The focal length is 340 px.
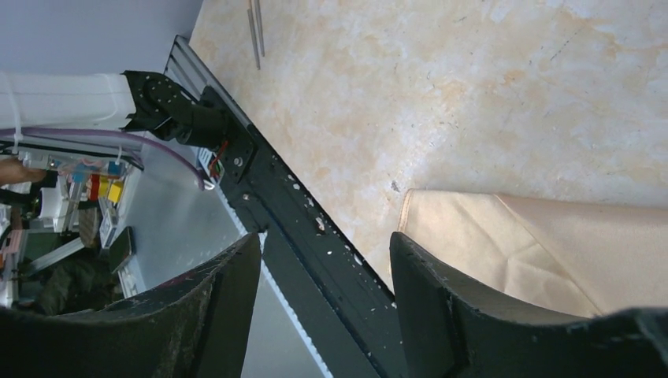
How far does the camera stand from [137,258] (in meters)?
0.78

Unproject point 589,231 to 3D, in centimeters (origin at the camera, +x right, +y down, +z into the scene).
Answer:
(16.9, 2.7, 22.2)

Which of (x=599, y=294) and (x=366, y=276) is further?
(x=366, y=276)

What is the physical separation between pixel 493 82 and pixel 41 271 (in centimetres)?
335.3

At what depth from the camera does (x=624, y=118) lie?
214mm

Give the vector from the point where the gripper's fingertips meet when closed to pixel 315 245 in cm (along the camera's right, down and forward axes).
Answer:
(-1.8, 4.2, 24.5)

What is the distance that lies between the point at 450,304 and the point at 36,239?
3250 mm

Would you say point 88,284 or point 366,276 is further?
point 88,284

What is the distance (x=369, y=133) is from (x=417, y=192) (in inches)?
3.67

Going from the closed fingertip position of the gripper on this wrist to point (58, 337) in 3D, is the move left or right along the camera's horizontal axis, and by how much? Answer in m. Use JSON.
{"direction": "left", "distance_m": 0.030}

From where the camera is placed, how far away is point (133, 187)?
820mm

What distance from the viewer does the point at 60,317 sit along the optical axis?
0.04m

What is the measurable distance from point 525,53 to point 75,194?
4.626 ft

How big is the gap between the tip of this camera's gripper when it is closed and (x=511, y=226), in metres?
0.16

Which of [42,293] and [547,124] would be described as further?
[42,293]

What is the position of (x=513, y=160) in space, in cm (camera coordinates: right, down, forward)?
(13.6, -2.4, 25.7)

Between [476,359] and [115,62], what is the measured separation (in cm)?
81.7

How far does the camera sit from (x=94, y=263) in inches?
107.17

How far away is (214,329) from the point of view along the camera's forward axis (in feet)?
0.29

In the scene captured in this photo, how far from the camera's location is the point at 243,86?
521 millimetres

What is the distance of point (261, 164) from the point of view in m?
0.47

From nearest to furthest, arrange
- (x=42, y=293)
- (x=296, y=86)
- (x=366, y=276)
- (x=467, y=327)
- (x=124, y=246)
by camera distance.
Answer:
1. (x=467, y=327)
2. (x=366, y=276)
3. (x=296, y=86)
4. (x=124, y=246)
5. (x=42, y=293)

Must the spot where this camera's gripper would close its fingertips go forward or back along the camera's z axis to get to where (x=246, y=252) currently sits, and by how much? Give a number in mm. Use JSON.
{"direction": "back", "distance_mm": 30}

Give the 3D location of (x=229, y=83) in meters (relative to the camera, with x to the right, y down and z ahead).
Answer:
(-0.170, -0.176, 0.551)

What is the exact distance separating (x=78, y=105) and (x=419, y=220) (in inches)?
15.57

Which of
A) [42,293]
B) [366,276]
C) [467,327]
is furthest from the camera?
[42,293]

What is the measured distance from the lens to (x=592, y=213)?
0.22 m
